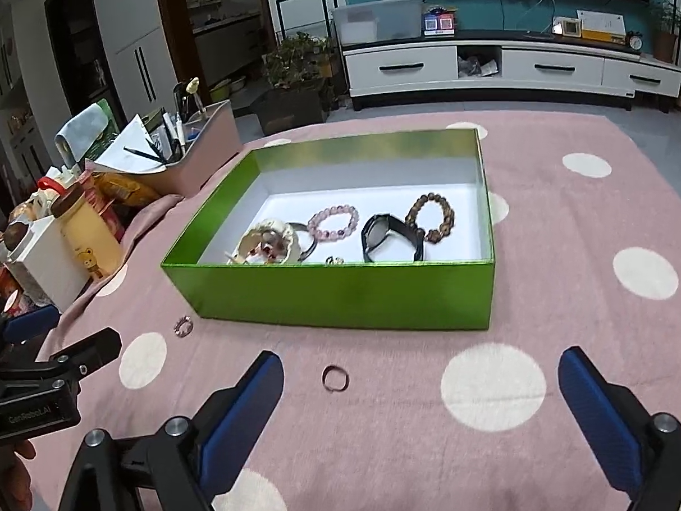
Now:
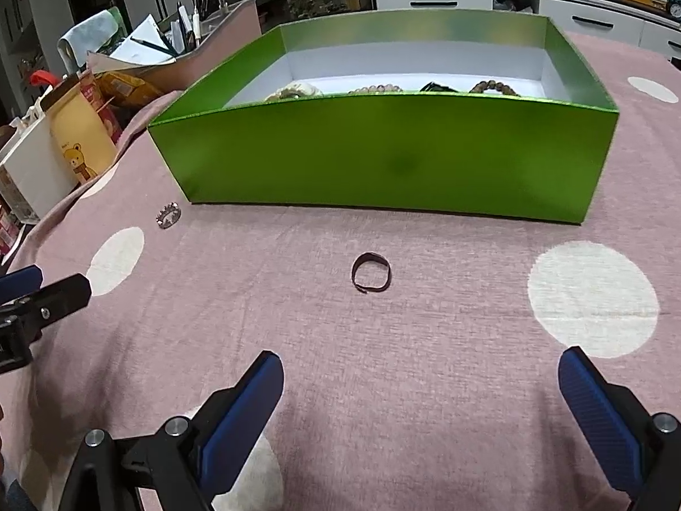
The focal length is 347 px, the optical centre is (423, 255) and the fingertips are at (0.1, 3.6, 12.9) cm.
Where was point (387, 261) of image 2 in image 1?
[345, 369]
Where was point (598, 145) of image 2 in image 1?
[486, 284]
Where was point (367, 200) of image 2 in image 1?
[331, 322]
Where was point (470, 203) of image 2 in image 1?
[402, 323]
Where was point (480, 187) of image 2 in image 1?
[406, 314]
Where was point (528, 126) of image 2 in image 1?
[437, 277]
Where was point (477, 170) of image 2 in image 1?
[401, 306]
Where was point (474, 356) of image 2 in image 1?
[402, 432]
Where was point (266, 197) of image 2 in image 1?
[259, 317]
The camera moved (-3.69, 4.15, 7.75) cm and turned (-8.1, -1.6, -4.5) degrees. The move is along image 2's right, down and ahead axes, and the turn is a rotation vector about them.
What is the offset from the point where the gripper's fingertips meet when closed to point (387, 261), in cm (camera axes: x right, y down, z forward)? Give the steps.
Same point in image 1: (345, 369)
Lens distortion: too large to triangulate
Depth by eye ≈ 17.5 cm
Right of the camera = (x - centre x) × depth / focal length = (387 - 423) × 17.5 / 347 = -1.8 cm
Down from the camera = (y - centre y) × depth / focal length = (261 - 255) × 17.5 / 347 = 0.3 cm
Offset = (right, down, depth) - fingertips = (-1.8, 0.3, 17.5) - (0.1, 3.6, 12.9) = (-1.9, -3.3, 4.6) cm
Between the fingers? no
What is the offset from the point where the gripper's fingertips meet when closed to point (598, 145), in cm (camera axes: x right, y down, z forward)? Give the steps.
Same point in image 1: (486, 284)
Lens distortion: too large to triangulate
Depth by eye ≈ 14.0 cm
Right of the camera ≈ 8.1 cm
Down from the camera ≈ -5.1 cm
Offset = (right, down, depth) - fingertips = (8.1, -5.1, 14.0) - (0.1, 3.6, 12.9) = (8.0, -8.7, 1.1) cm
Between the fingers? no
